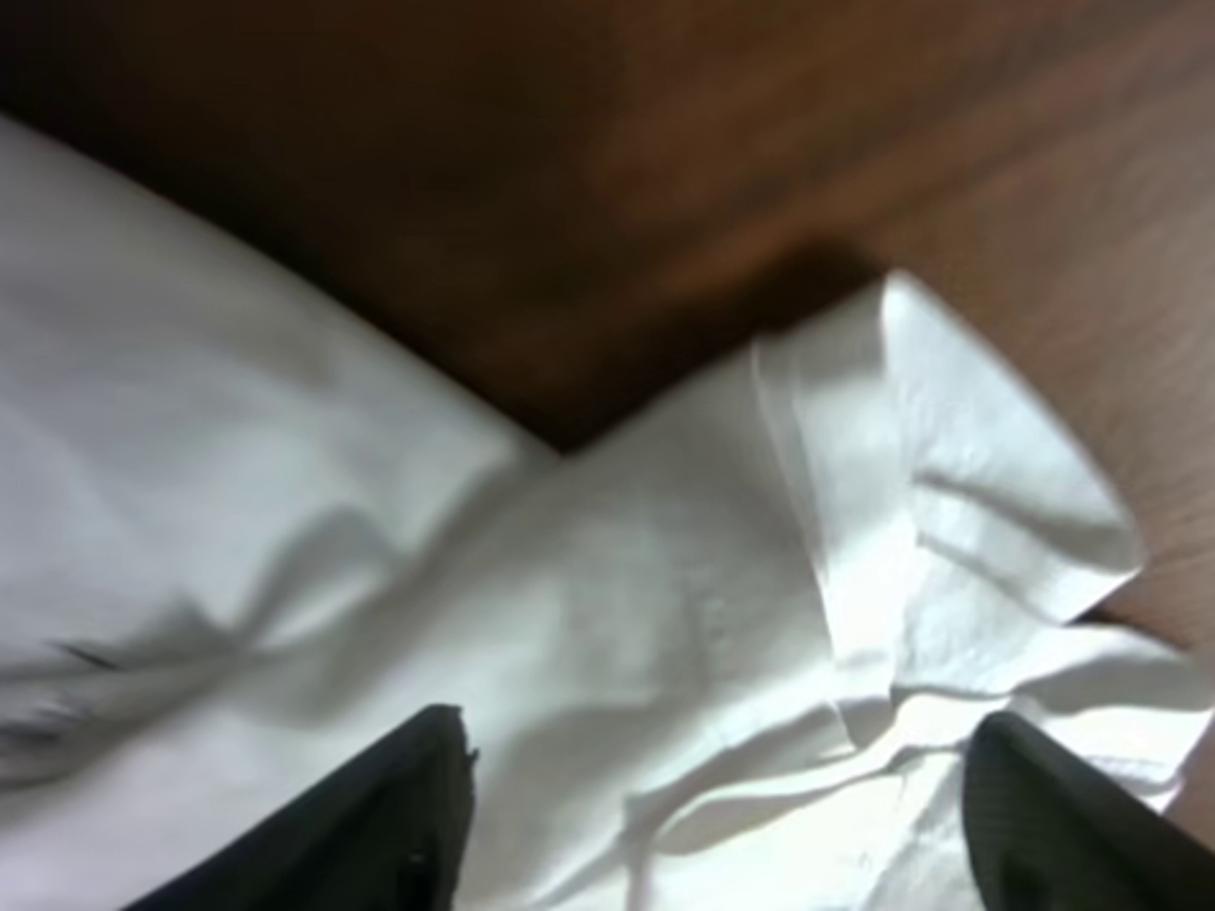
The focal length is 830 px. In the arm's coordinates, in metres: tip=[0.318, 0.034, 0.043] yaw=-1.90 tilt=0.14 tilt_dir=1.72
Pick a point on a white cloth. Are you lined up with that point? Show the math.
White cloth: at (727, 620)
Spot straight below the gripper: (751, 533)
Offset right in the image ≈ -0.004 m
Offset up in the image ≈ -0.016 m
Image right, in the arm's axes = (cos(yaw), sin(yaw)) = (cos(-1.90), sin(-1.90)) = (-0.323, -0.946)
Image up, in the arm's axes = (-sin(yaw), cos(yaw)) = (0.946, -0.323)
Move = offset right × image right + offset up × image up = -0.004 × (-0.323, -0.946) + (-0.016) × (0.946, -0.323) = (-0.014, 0.009) m
Target = tip + move = (0.318, 0.034) + (-0.014, 0.009) = (0.304, 0.043) m
Distance to move = √((-0.014)² + 0.009²) = 0.017 m
Lined up (within 0.02 m)? 0.017 < 0.02, so yes
